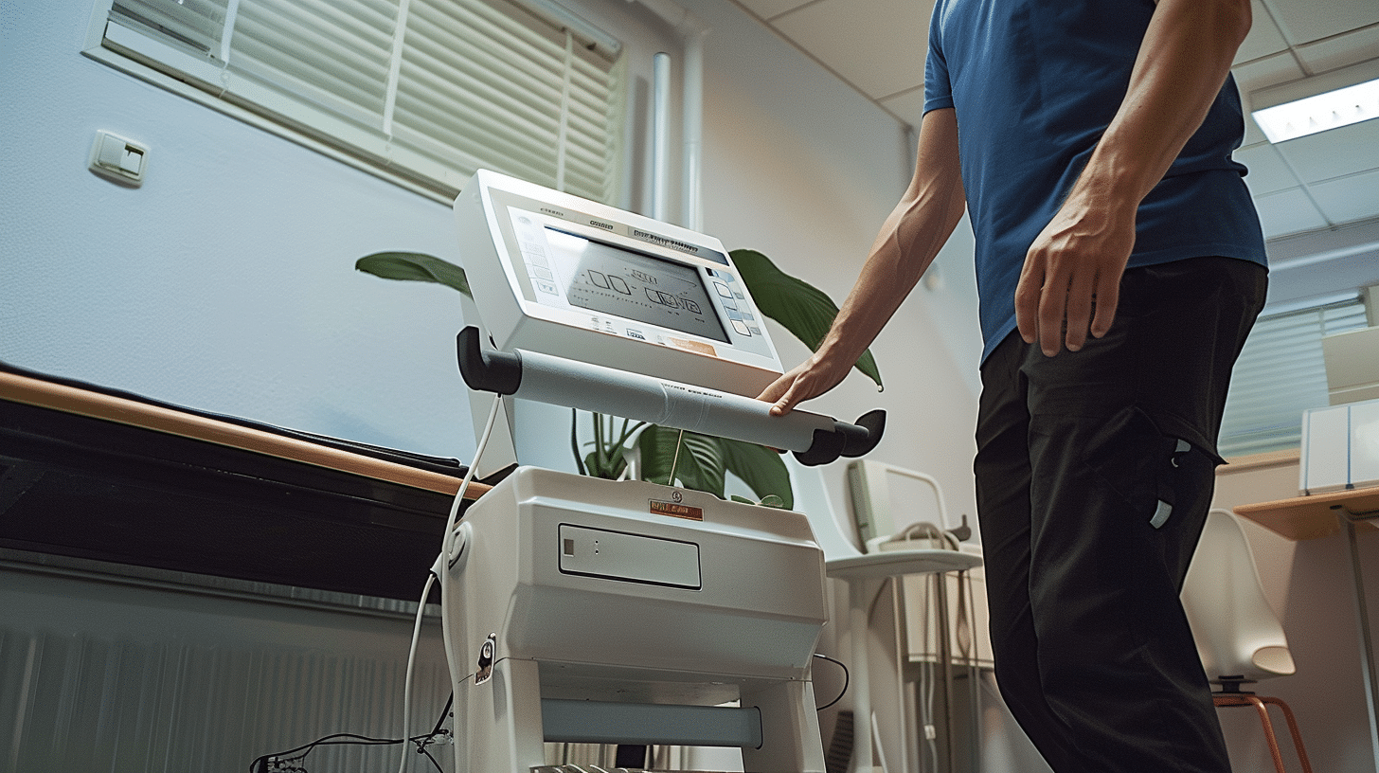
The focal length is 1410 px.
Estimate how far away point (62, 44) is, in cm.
235.5
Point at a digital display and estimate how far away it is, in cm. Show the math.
Location: (634, 284)
Endpoints: (546, 243), (727, 335)
Size in the image = sqrt((727 - 546)**2 + (335 - 243)**2) = 203 px
True size ~ 25.5 cm
Depth = focal length * true size / size in the image = 1410 * 25.5 / 203 = 177.1 cm
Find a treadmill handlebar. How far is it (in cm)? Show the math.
Location: (664, 401)
Endpoints: (461, 359), (874, 446)
Size in the image = sqrt((874 - 461)**2 + (446 - 359)**2) = 422 px
True size ~ 47.4 cm
Depth = focal length * true size / size in the image = 1410 * 47.4 / 422 = 158.4 cm
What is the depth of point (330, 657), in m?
2.32
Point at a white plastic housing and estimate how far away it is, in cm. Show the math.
Location: (610, 289)
Endpoints: (456, 217), (778, 358)
Size in the image = sqrt((778 - 456)**2 + (358 - 217)**2) = 352 px
True size ~ 43.5 cm
Depth = focal length * true size / size in the image = 1410 * 43.5 / 352 = 174.2 cm
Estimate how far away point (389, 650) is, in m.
2.40
